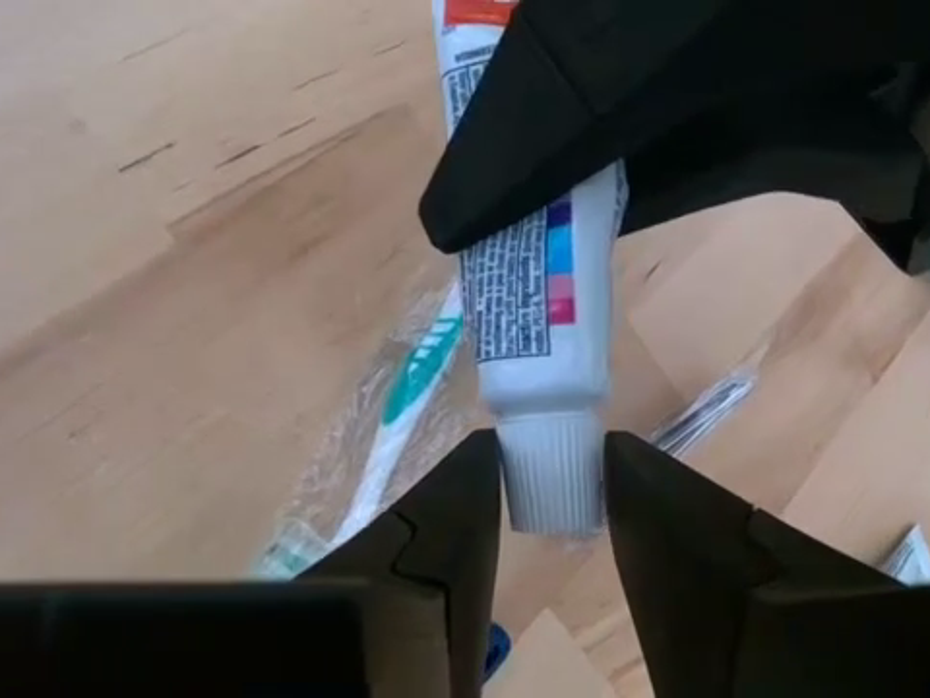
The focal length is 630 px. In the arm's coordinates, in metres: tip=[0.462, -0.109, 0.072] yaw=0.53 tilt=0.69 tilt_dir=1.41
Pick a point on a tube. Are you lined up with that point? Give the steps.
Tube: at (535, 270)
Going straight down, the gripper lands at: (557, 464)
Gap right in the picture: about -0.011 m
Gap up in the picture: about 0.031 m
Picture right, in the arm's axes = (cos(yaw), sin(yaw)) = (cos(0.53), sin(0.53)) = (0.863, 0.506)
Picture up, in the arm's axes = (-sin(yaw), cos(yaw)) = (-0.506, 0.863)
Move = gap right * picture right + gap up * picture up = -0.011 * (0.863, 0.506) + 0.031 * (-0.506, 0.863) = (-0.025, 0.021) m
New position = tip + move = (0.462, -0.109) + (-0.025, 0.021) = (0.437, -0.088) m
Distance to move = sqrt((-0.025)^2 + 0.021^2) = 0.033 m
Lined up (within 0.02 m)? 0.033 >= 0.02, so no
